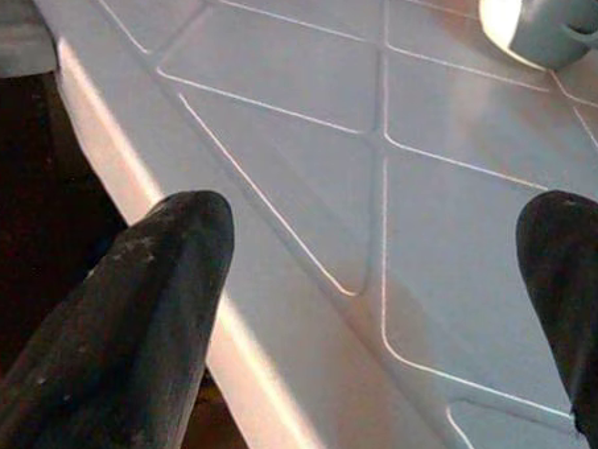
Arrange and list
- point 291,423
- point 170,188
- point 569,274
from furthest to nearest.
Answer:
point 170,188, point 291,423, point 569,274

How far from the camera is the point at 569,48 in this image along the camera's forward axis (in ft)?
0.96

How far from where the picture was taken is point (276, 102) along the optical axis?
236mm

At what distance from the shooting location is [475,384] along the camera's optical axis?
141 millimetres

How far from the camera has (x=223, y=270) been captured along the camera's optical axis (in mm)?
101

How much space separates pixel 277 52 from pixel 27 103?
12.4 cm

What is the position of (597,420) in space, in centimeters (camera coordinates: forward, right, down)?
(7.2, 4.1, 2.7)

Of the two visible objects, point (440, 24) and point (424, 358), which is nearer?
point (424, 358)

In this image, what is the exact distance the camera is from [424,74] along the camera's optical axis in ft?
0.94

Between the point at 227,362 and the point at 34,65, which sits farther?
the point at 34,65

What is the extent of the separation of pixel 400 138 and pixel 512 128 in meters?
0.07

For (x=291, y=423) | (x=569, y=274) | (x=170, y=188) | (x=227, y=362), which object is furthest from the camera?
(x=170, y=188)

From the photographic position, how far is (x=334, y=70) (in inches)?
10.57

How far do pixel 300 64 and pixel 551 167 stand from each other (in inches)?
5.14

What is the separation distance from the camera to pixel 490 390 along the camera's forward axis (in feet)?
0.46

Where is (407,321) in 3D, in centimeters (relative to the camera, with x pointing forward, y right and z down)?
(15.4, 3.1, 2.8)

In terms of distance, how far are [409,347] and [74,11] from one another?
23.3 centimetres

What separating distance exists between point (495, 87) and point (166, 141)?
18.7 centimetres

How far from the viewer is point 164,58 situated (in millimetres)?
247

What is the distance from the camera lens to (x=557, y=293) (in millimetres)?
83

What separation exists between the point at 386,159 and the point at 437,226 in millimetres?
41

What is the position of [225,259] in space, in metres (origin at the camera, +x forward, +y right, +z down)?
(0.102, -0.014, 0.006)

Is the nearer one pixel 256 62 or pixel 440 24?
pixel 256 62
